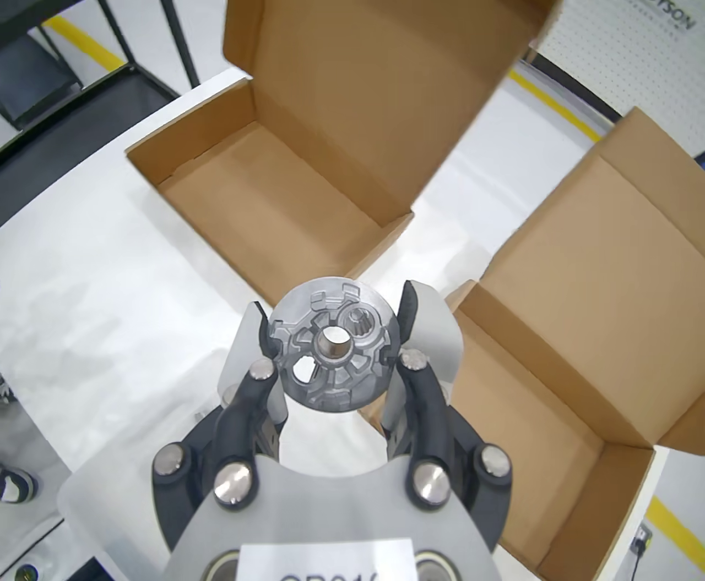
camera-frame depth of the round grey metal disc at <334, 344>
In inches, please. roughly 4 inches
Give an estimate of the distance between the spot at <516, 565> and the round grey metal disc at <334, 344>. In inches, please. roughly 17 inches
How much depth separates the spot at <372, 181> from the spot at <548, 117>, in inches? roughly 37 inches
